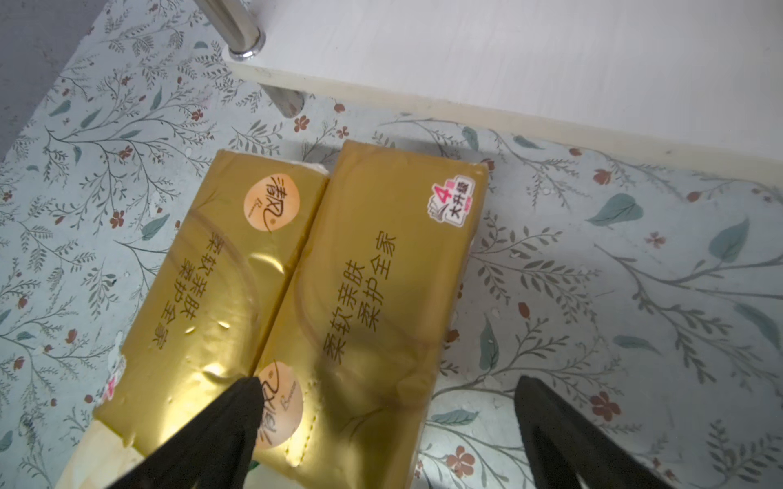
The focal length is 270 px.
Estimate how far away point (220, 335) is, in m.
0.137
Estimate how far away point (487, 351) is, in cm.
17.9
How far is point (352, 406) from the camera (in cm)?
11.4
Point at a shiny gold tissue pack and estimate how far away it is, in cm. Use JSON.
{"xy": [343, 360], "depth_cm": 11.9}
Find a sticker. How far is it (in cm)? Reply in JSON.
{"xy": [273, 196], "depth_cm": 15.4}
